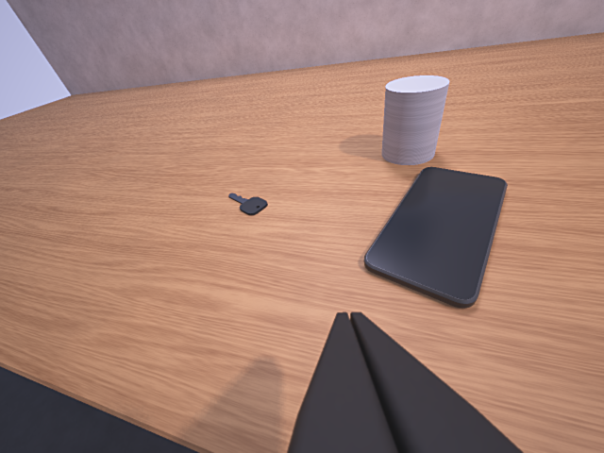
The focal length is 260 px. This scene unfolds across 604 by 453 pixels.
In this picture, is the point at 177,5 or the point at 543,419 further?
the point at 177,5

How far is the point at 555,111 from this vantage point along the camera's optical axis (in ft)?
1.090

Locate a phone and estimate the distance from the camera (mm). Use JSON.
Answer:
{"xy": [441, 235], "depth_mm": 193}

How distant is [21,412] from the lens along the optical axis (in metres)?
1.029

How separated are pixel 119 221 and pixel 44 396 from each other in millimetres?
1360

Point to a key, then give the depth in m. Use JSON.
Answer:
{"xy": [250, 204], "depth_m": 0.272}

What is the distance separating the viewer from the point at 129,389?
0.494ft

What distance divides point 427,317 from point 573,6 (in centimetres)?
88.3

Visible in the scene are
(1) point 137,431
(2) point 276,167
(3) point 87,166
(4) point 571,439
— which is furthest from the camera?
(1) point 137,431

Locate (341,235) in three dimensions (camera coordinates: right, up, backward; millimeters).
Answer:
(34, -8, -221)

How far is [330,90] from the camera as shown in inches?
22.54

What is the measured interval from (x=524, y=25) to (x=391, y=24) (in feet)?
1.028

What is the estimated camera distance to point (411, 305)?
16.3cm

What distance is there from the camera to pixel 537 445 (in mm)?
108

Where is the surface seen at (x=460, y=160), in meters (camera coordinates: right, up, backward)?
(0.173, 0.072, -0.280)

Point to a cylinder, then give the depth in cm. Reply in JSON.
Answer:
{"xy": [412, 118], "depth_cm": 25.5}

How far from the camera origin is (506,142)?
0.962ft

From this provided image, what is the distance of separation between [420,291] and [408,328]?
27mm

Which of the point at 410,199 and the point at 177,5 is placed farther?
the point at 177,5

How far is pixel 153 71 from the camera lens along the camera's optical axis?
0.975 m
